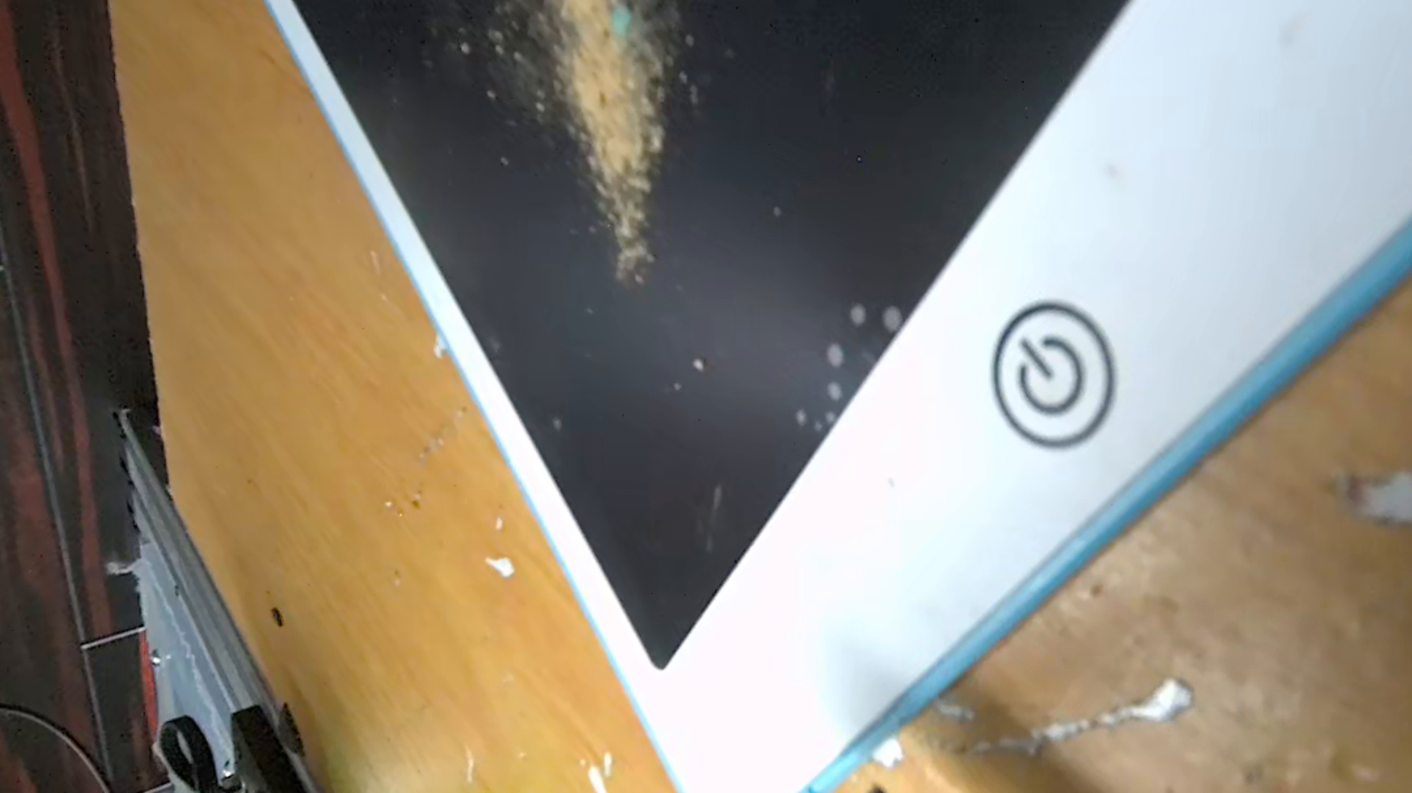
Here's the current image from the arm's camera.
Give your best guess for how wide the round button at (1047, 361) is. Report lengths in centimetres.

1.2cm

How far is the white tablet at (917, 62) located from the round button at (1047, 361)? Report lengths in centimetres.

3.2cm

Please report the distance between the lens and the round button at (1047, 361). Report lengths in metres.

0.086m

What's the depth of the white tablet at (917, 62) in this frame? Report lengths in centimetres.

9.0cm

